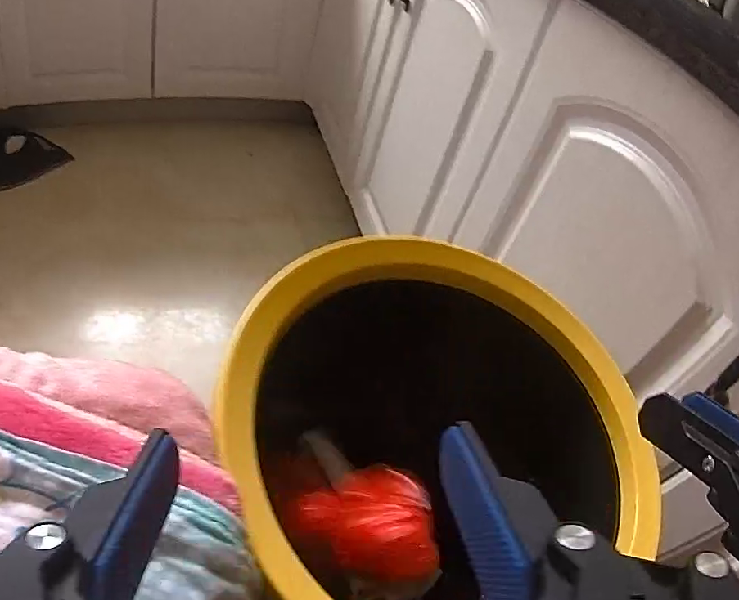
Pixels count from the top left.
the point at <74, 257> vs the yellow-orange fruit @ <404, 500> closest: No yellow-orange fruit in this image
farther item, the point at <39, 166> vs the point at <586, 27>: point at <39, 166>
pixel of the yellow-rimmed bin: <624, 402>
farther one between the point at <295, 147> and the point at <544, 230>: point at <295, 147>
